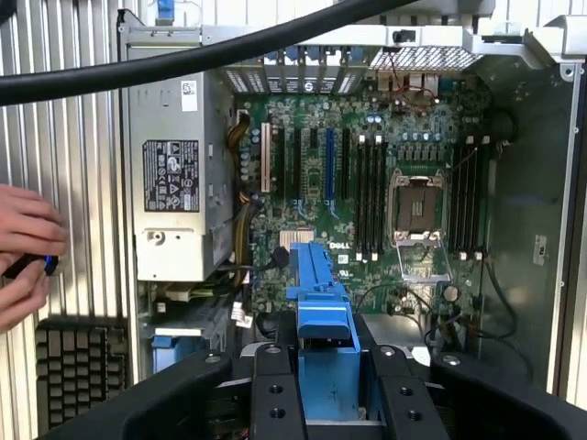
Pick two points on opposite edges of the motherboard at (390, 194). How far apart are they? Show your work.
True size: about 30.1 cm
Endpoints: (255, 194), (485, 194)
Apparent size = 485 - 255 = 230 px
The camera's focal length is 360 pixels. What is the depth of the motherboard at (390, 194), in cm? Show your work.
Distance from the camera = focal length * true size / apparent size = 360 * 30.1 / 230 = 47.1 cm
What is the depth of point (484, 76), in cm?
39.8
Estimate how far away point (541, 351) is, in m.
0.356
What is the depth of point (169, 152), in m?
0.321
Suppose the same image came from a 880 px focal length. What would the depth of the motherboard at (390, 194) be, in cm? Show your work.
Distance from the camera = focal length * true size / apparent size = 880 * 30.1 / 230 = 115.2 cm
